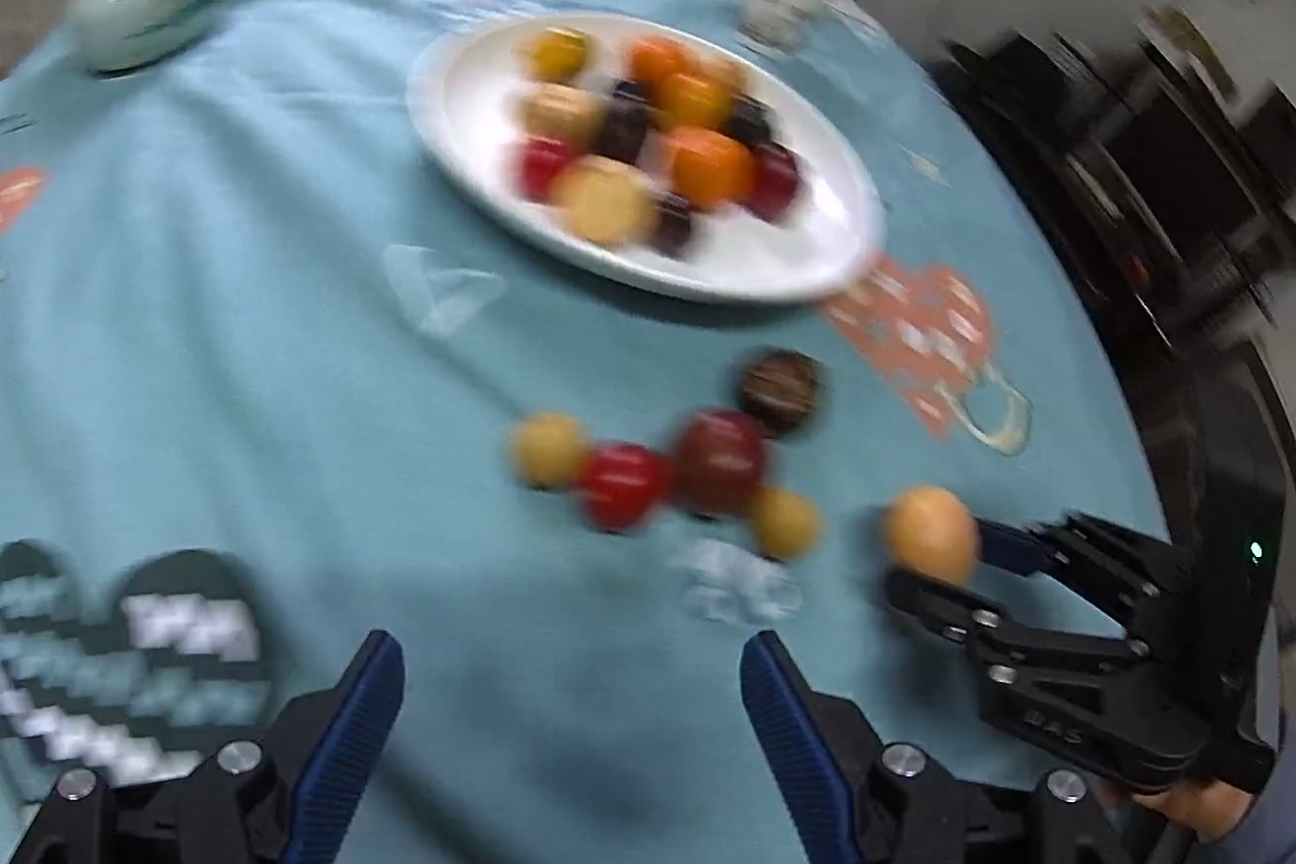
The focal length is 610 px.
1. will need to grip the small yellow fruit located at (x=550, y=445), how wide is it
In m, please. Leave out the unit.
0.026
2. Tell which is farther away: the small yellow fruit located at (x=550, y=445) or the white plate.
white plate
